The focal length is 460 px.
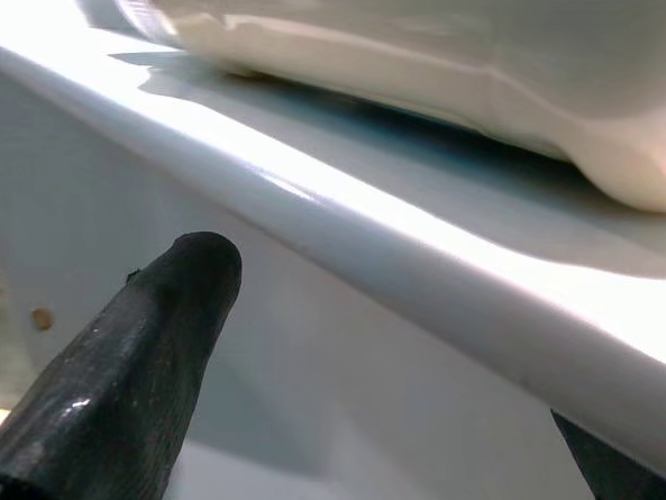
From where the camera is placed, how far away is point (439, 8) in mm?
72

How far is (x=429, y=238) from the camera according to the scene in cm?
7.6

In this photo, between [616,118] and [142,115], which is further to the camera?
[142,115]

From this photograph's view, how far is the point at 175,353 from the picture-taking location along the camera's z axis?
2.76 inches

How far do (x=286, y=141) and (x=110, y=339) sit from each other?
0.061 m

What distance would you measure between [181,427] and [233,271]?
3.1cm

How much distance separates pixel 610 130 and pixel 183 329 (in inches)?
2.86

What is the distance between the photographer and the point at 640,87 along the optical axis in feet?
0.207

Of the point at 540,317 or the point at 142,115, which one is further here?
the point at 142,115

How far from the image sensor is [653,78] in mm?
62

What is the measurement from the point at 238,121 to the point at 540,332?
84 mm

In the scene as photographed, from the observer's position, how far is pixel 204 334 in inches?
3.17

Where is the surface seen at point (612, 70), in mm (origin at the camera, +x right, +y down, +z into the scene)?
(40, -25, 63)

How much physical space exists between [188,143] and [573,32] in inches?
3.23

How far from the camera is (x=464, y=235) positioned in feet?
0.252

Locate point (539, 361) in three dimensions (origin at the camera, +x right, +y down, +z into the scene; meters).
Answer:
(0.031, 0.017, 0.068)

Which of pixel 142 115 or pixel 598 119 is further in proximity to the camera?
pixel 142 115

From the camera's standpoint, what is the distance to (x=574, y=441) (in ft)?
0.246

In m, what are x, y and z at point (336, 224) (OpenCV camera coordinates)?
(0.001, -0.005, 0.084)

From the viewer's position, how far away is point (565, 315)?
0.213ft
